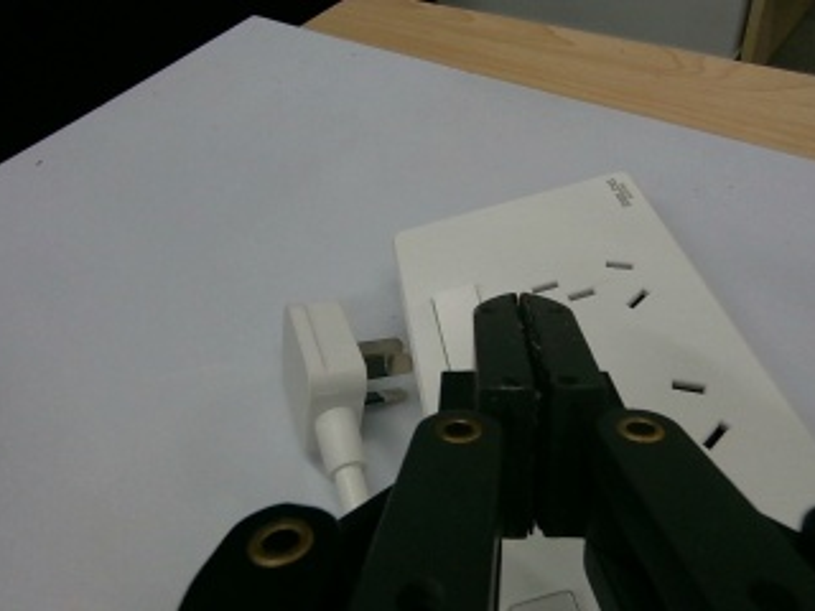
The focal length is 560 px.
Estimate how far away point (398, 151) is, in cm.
26.5
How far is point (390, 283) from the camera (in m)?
0.210
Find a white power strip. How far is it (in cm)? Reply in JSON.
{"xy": [574, 245], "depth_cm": 17.4}
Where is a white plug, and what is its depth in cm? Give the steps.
Pixel: (322, 357)
Edge pixels: (324, 303), (328, 471)
Apparent size = √((328 − 324)² + (471 − 303)²) = 168 px
Actual size ≈ 4.9 cm
Depth = focal length × actual size / apparent size = 560 × 4.9 / 168 = 16.3 cm
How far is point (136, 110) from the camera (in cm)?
33.9
